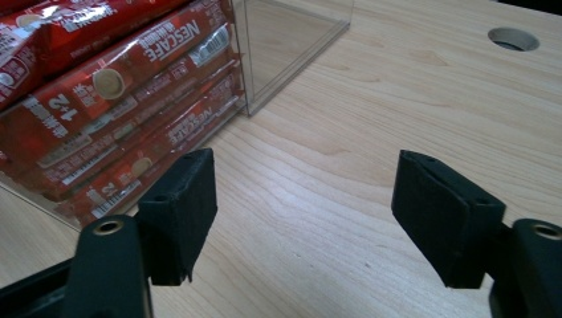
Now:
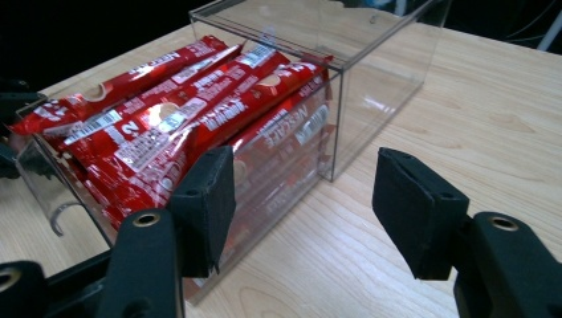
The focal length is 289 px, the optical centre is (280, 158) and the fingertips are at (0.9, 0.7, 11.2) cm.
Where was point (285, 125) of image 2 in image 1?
[170, 38]
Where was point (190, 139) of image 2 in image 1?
[40, 37]
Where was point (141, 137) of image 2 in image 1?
out of view
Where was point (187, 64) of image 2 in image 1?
out of view
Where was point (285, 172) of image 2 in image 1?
[184, 97]
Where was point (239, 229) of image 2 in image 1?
[136, 156]
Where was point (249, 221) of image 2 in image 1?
[148, 148]
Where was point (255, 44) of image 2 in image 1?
out of view
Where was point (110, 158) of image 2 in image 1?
out of view
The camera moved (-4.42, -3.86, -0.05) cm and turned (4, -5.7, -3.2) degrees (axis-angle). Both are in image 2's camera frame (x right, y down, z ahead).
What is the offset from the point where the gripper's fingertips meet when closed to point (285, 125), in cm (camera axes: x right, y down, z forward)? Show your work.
Same point in image 1: (170, 38)
Lens distortion: small
Corrected for the turn = (170, 38) rotated by (-4, 5.7, 3.2) degrees = (210, 59)
Parallax in x = 210 − 285 = -75 px
Pixels from centre = 210 − 280 = -70 px
Depth = (focal length × move right − pixels from centre × move ahead) ÷ parallax = (289 × (-4.42) − (-70) × (-0.05)) ÷ (-75) = (-1277.38 − 3.5) ÷ (-75) = -1280.88 ÷ (-75) = 17.1 cm
Right of the camera = (x − centre x) × depth ÷ focal length = (285 − 280) × 17.1 ÷ 289 = 0.3 cm
Down from the camera = (y − centre y) × depth ÷ focal length = (125 − 158) × 17.1 ÷ 289 = -2.0 cm
From the fingertips = (right, down, depth) − fingertips = (0.3, -2.0, 17.1) − (0.9, 0.7, 11.2) = (-0.6, -2.7, 5.9) cm
Is that point where the fingertips would close? no
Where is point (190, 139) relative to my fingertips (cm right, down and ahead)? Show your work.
Same point in image 1: (40, 37)
Lens distortion: small
Corrected for the turn = (40, 37) rotated by (-4, 5.7, 3.2) degrees = (96, 56)
Parallax in x = 96 − 190 = -94 px
Pixels from centre = 96 − 280 = -184 px
Depth = (focal length × move right − pixels from centre × move ahead) ÷ parallax = (289 × (-4.42) − (-184) × (-0.05)) ÷ (-94) = (-1277.38 − 9.2) ÷ (-94) = -1286.58 ÷ (-94) = 13.7 cm
Right of the camera = (x − centre x) × depth ÷ focal length = (190 − 280) × 13.7 ÷ 289 = -4.3 cm
Down from the camera = (y − centre y) × depth ÷ focal length = (139 − 158) × 13.7 ÷ 289 = -0.9 cm
From the fingertips = (right, down, depth) − fingertips = (-4.3, -0.9, 13.7) − (0.9, 0.7, 11.2) = (-5.2, -1.6, 2.5) cm
Is that point where the fingertips would close? no
